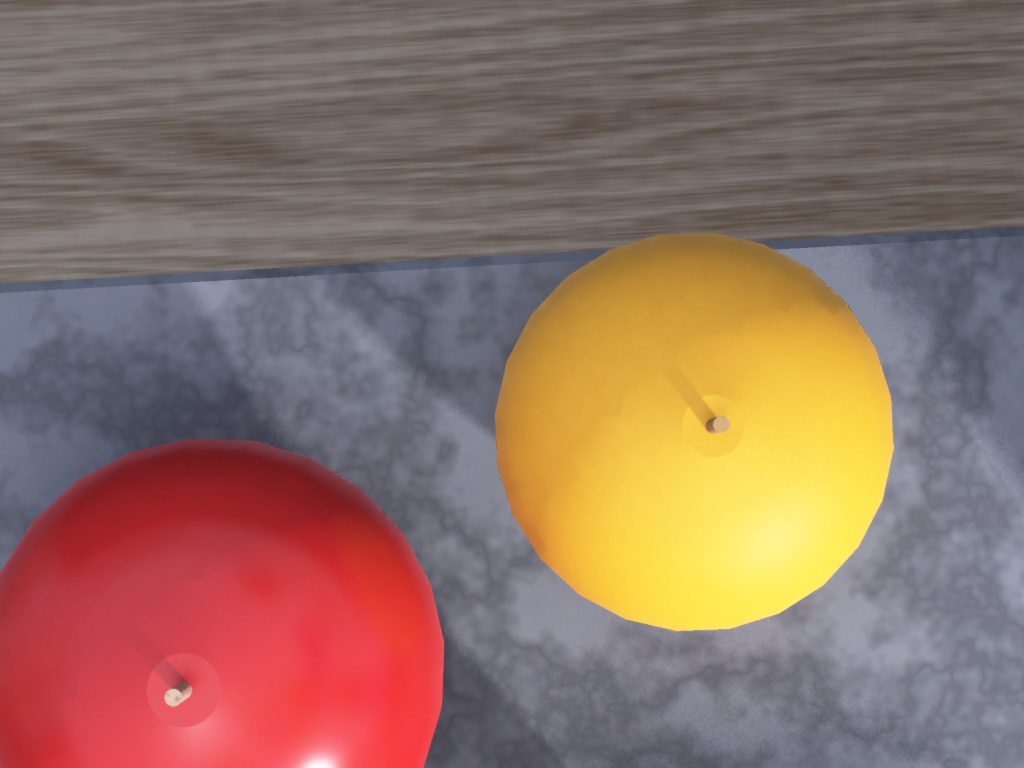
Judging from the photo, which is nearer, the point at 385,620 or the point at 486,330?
the point at 385,620

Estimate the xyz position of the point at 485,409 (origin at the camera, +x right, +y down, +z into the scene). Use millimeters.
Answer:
(-5, 5, 372)

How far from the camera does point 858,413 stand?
0.319 m

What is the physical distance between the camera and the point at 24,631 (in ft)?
1.009

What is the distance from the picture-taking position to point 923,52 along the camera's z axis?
1.006 m

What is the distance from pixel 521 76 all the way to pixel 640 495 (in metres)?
0.711

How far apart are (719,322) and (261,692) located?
0.091 metres

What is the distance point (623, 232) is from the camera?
999 mm

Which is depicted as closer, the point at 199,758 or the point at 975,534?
the point at 199,758

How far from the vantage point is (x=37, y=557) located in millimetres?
312

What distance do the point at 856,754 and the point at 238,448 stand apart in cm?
13.1

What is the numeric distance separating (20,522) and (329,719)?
9.5 centimetres

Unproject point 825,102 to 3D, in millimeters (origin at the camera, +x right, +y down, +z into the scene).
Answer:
(158, -142, 1003)

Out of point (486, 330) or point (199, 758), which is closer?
point (199, 758)

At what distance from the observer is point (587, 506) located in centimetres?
31.6

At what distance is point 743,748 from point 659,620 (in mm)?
52

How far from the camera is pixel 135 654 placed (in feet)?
0.981

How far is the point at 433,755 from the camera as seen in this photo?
0.369 metres

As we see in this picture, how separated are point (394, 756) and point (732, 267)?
0.095 m

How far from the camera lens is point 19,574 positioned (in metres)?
0.315

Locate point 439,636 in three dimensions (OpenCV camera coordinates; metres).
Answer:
(-0.012, 0.042, 0.329)
